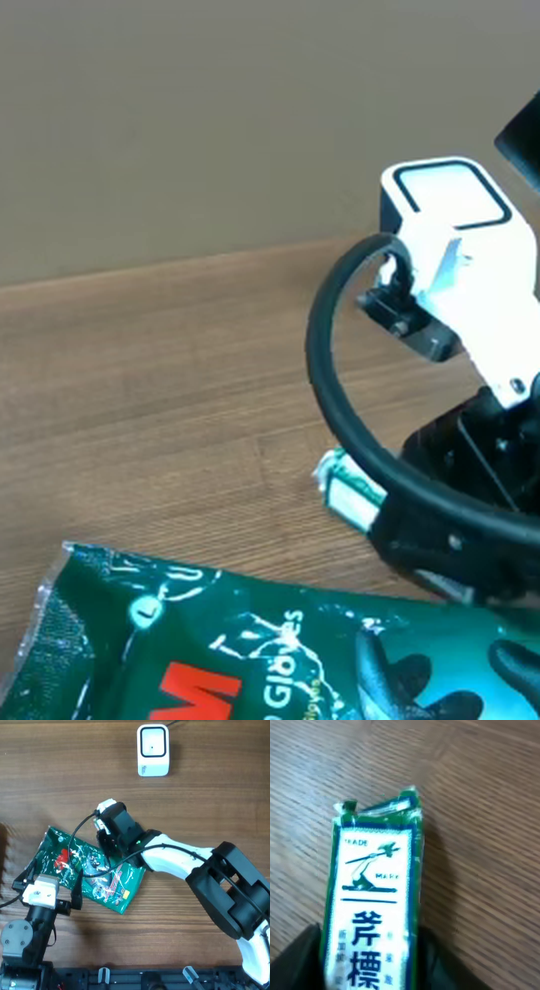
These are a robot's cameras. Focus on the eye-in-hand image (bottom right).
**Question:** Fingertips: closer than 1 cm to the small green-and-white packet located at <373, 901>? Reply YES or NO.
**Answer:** NO.

